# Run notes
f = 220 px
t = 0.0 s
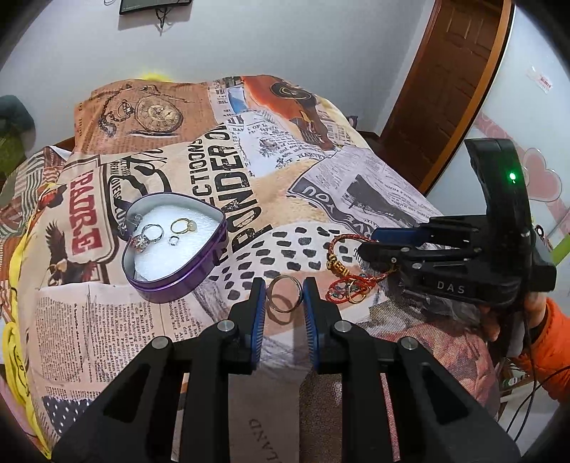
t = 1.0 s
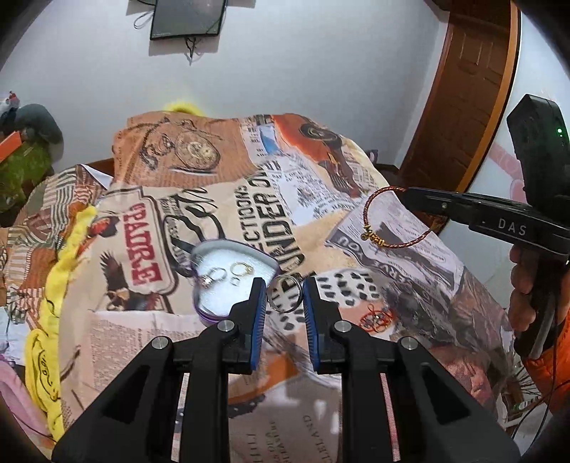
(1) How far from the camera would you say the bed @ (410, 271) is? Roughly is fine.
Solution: approx. 10 inches
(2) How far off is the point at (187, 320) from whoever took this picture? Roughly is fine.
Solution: approx. 8 inches
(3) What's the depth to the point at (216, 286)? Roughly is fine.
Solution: approx. 9 inches
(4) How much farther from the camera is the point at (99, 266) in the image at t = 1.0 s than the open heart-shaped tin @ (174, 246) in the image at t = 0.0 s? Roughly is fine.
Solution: 1 inch
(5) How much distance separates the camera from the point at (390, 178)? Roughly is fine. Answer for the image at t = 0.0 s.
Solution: approx. 14 inches
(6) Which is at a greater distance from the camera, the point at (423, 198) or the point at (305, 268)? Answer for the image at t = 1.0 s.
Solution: the point at (305, 268)
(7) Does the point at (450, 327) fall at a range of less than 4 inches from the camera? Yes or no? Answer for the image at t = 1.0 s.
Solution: no
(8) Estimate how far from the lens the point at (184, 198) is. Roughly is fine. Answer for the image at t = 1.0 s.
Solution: approx. 14 inches
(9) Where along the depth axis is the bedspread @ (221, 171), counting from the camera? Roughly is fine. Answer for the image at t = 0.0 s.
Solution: approx. 10 inches
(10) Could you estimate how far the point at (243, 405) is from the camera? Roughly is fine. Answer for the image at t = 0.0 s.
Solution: approx. 4 inches
